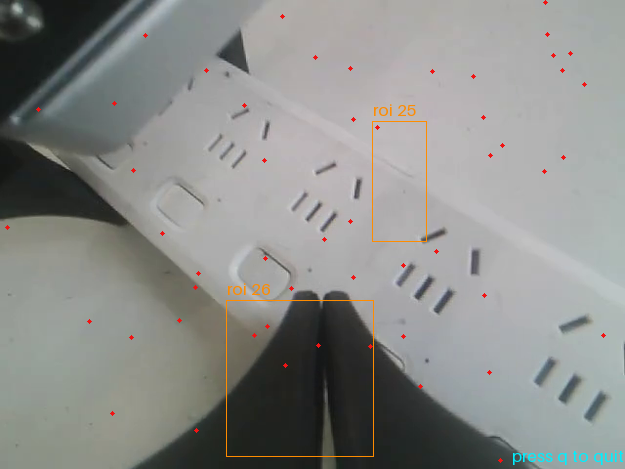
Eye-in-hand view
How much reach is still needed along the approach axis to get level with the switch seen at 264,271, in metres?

about 0.024 m

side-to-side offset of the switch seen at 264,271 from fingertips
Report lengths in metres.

0.013 m to the left

